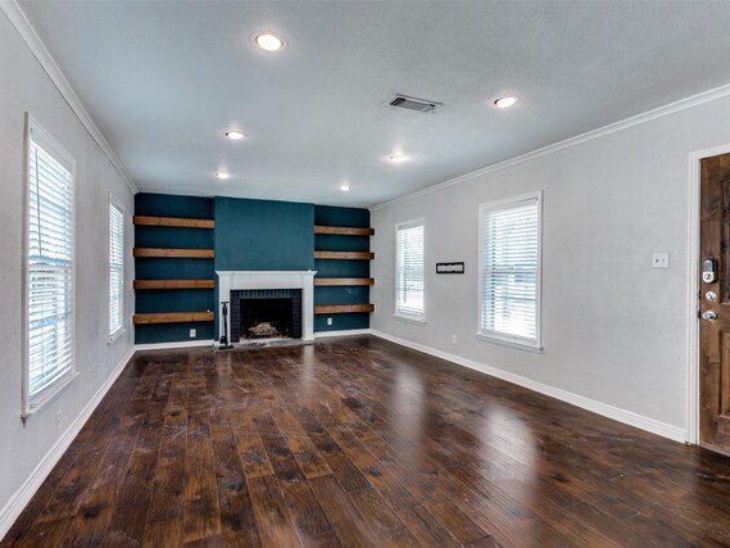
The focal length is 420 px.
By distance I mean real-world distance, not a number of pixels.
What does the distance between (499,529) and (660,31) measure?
2.69m

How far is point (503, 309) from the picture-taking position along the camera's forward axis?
16.1 feet

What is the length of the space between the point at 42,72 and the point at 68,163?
681 mm

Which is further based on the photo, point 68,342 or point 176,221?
point 176,221

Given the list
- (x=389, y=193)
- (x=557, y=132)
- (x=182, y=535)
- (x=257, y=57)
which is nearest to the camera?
(x=182, y=535)

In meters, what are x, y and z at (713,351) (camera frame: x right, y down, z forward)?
(2.48, 0.55, 2.90)

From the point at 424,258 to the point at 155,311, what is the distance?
4.39m

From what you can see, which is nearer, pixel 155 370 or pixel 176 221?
pixel 155 370

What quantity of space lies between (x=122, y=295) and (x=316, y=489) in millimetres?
4329

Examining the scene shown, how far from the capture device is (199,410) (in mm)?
3894

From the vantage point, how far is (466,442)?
3096 mm

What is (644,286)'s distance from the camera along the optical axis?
334 centimetres

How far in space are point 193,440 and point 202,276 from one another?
14.7 ft

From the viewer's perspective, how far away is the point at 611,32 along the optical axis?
220 cm

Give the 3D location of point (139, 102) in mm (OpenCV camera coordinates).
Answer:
(-1681, -1284, 3228)

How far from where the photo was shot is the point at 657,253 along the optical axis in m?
3.24

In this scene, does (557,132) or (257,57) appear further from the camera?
(557,132)

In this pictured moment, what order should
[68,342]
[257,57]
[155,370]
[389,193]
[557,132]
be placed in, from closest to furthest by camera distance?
[257,57] < [68,342] < [557,132] < [155,370] < [389,193]

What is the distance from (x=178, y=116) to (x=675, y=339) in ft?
14.0

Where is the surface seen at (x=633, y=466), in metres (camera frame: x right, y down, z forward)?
(1.75, 1.25, 2.68)

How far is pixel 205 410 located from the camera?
153 inches

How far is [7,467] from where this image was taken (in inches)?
84.6

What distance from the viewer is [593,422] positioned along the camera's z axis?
346cm
